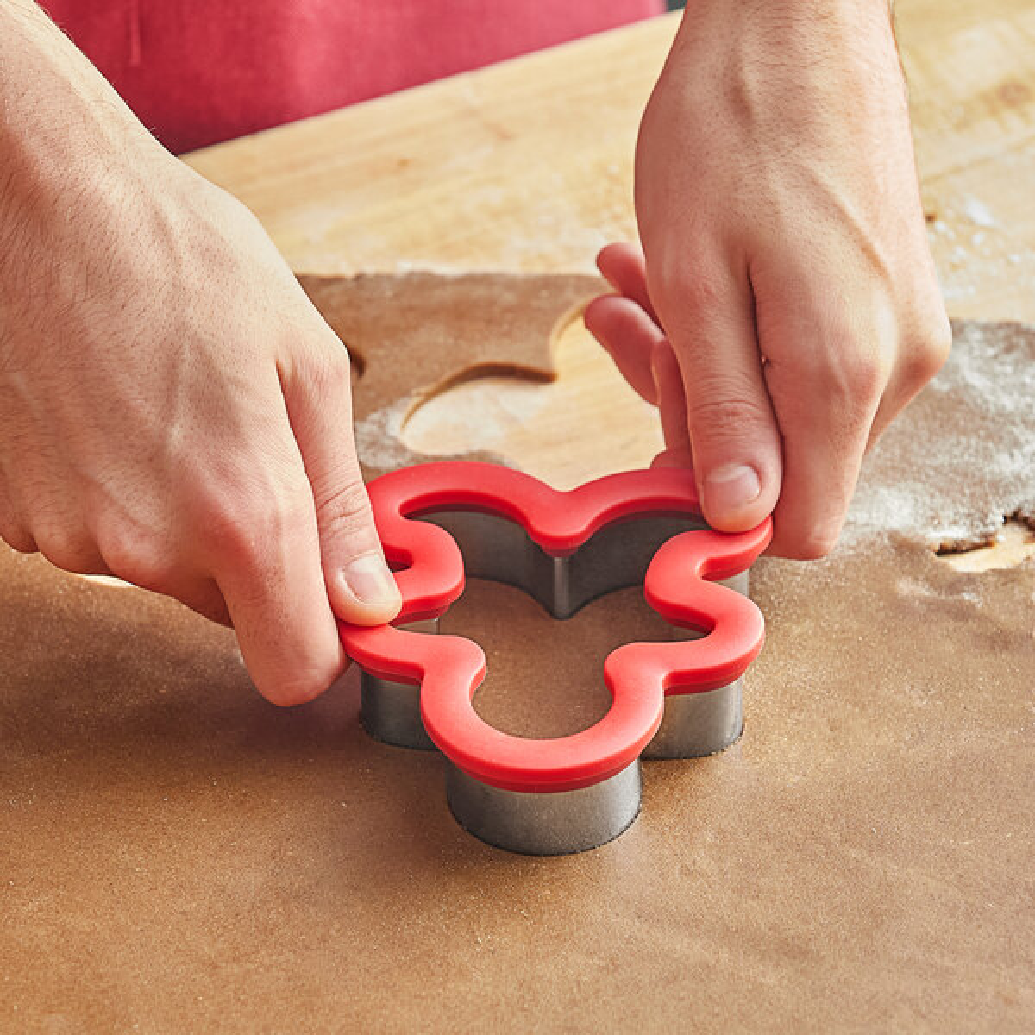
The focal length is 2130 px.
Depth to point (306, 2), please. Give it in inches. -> 30.0 inches
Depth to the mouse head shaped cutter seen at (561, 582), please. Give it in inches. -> 21.2 inches
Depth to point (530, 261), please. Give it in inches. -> 27.6 inches
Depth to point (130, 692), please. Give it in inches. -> 20.8 inches
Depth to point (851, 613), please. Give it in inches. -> 21.5 inches
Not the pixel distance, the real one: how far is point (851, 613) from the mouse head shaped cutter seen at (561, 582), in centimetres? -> 7.5 centimetres
